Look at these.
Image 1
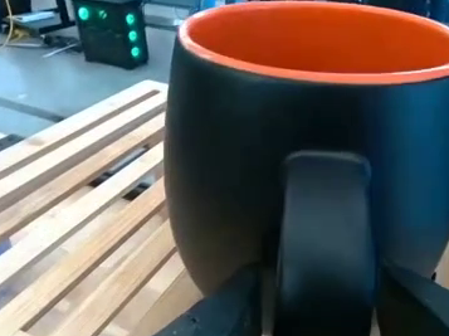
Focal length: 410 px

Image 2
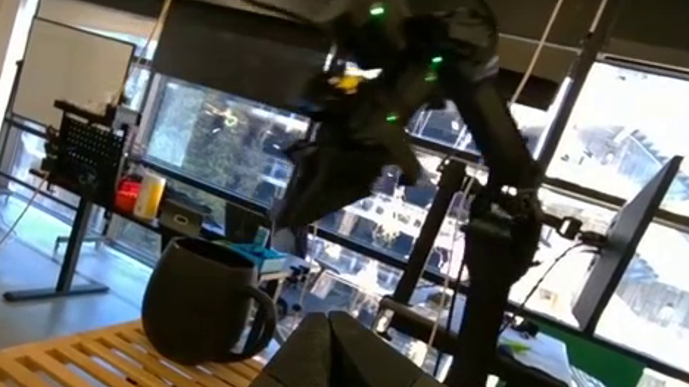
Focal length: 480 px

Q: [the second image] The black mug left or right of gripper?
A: left
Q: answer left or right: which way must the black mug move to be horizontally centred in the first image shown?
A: left
